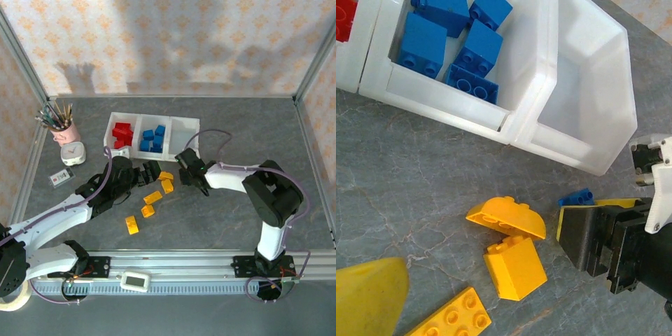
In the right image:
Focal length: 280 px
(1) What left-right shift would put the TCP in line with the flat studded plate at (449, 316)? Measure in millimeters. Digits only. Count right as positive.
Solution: -65
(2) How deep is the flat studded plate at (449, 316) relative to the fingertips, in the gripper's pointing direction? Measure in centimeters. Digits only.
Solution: 6.0
